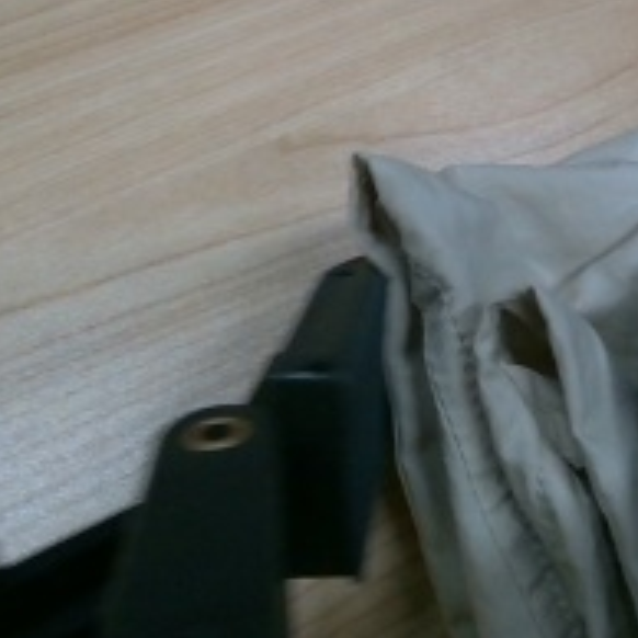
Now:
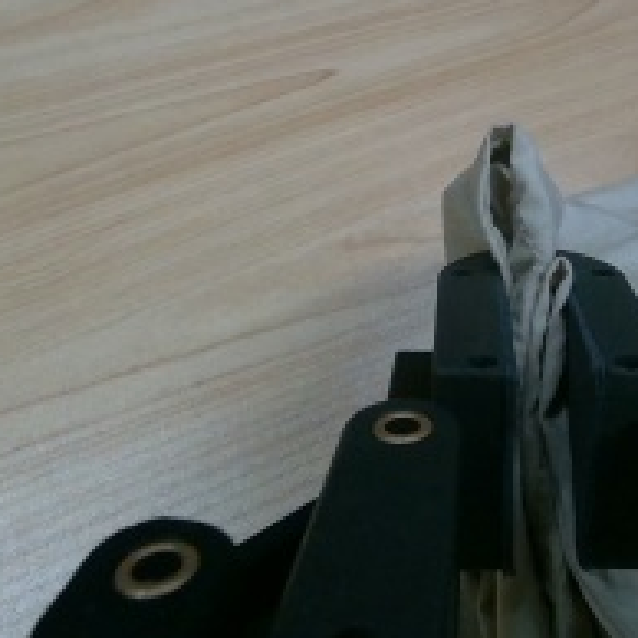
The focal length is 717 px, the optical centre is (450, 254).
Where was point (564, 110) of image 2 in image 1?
out of view
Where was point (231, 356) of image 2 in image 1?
[134, 291]
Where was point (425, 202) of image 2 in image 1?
[380, 91]
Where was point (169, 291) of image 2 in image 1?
[53, 208]
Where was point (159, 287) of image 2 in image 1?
[40, 204]
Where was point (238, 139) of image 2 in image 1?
[144, 13]
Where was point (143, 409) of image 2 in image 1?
[18, 362]
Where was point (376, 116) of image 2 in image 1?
out of view
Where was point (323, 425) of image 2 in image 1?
[251, 377]
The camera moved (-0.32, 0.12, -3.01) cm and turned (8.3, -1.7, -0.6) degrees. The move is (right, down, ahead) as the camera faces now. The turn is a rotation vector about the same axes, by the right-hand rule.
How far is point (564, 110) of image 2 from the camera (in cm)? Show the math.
In image 1: out of view, so can't triangulate
Depth ≈ 20.1 cm
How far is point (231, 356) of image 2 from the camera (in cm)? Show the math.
In image 1: (134, 291)
Lens distortion: small
With the camera's turn undone = (134, 291) rotated by (-8.3, 1.7, 0.6) degrees = (153, 392)
Parallax in x = 153 - 231 = -78 px
Pixels from centre = 153 - 450 = -297 px
Depth = (focal length · move right - pixels from centre · move ahead) / parallax = (717 · (-0.32) - (-297) · (-3.01)) / (-78) = (-229.44 - 893.97) / (-78) = -1123.41 / (-78) = 14.4 cm
